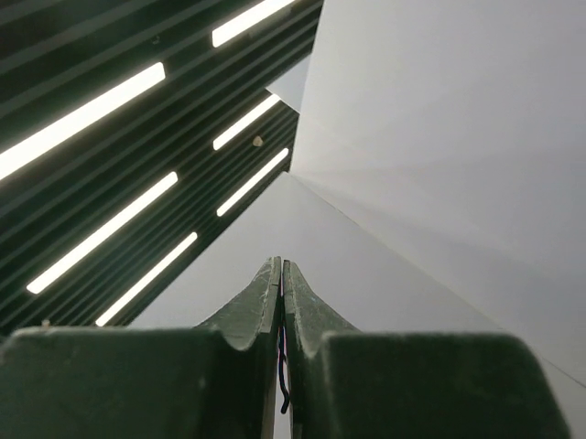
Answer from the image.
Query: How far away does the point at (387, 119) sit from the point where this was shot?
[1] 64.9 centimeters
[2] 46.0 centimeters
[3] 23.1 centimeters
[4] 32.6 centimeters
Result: 1
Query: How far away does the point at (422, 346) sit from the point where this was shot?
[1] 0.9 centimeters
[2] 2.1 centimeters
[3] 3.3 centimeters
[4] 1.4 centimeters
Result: 3
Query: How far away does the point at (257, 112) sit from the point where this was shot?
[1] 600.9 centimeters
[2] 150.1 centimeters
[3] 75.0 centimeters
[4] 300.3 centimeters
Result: 4
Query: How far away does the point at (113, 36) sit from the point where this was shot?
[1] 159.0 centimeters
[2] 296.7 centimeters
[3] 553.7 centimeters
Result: 1
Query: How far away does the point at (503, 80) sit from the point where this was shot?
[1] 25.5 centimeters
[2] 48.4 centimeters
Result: 2
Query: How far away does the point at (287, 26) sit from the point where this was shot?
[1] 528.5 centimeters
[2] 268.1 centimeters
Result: 2
